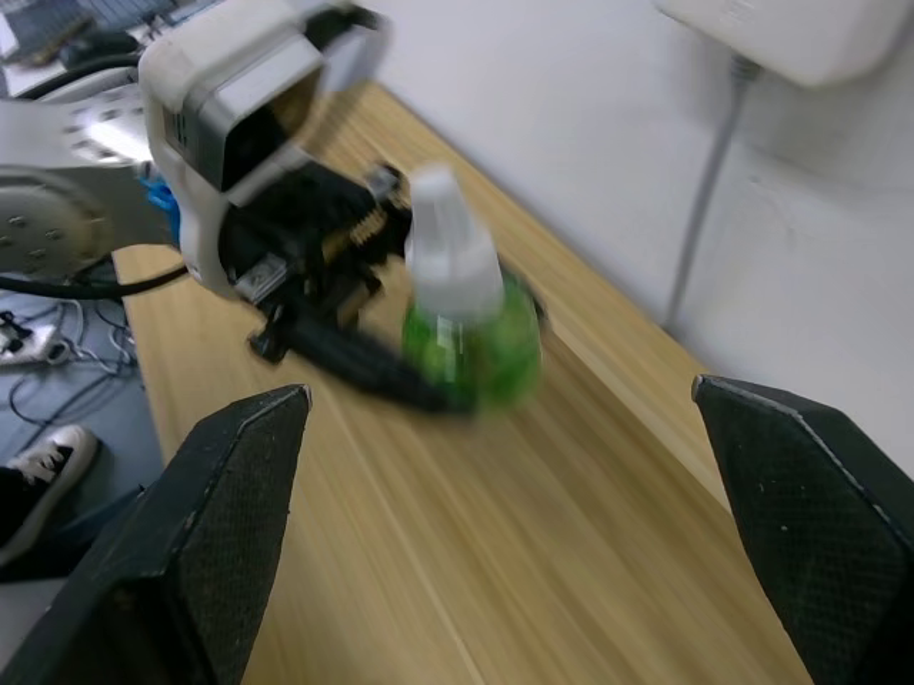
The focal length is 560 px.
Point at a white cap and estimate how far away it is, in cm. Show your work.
Location: (452, 257)
Opposite edges: (405, 254), (489, 234)
Size in the image = sqrt((489 - 405)^2 + (254 - 234)^2) = 86 px
True size: about 2.7 cm
Distance from the camera = focal length * true size / size in the image = 560 * 2.7 / 86 = 17.6 cm
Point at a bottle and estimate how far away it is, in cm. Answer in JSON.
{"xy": [471, 327], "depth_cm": 18.0}
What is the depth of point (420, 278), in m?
0.172
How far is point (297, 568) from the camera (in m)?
0.263
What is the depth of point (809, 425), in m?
0.073
